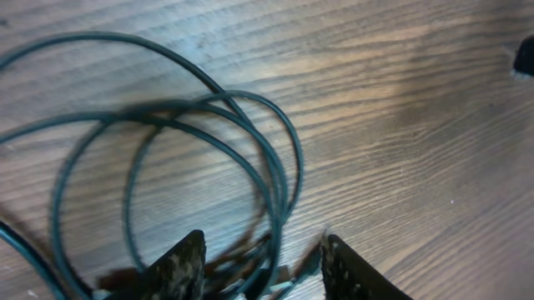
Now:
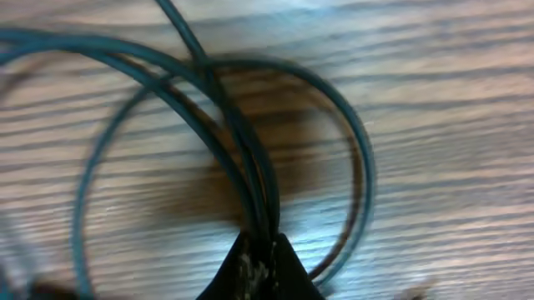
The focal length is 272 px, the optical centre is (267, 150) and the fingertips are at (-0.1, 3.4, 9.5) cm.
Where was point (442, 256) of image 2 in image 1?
[329, 210]
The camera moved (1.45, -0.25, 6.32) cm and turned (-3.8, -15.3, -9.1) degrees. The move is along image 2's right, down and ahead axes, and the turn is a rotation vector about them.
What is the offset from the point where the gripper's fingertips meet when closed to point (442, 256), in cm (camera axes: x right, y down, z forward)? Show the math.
Match in image 1: (329, 210)
Lens distortion: small
Corrected for the turn = (329, 210) rotated by (3.8, 15.3, 9.1) degrees = (400, 212)
Shift in y = 212 − 256 = -44 px
Pixels from centre = 212 − 150 = 62 px
Depth = (focal length × move down − pixels from centre × move ahead) / shift = (272 × (-0.25) − 62 × 6.32) / (-44) = (-68 − 391.84) / (-44) = -459.84 / (-44) = 10.5 cm
Right of the camera = (x − centre x) × depth / focal length = (442 − 267) × 10.5 / 272 = 6.8 cm
Down from the camera = (y − centre y) × depth / focal length = (256 − 150) × 10.5 / 272 = 4.1 cm
From the fingertips = (right, down, depth) − fingertips = (6.8, 4.1, 10.5) − (-0.1, 3.4, 9.5) = (6.9, 0.7, 1.0) cm
Between the fingers? no
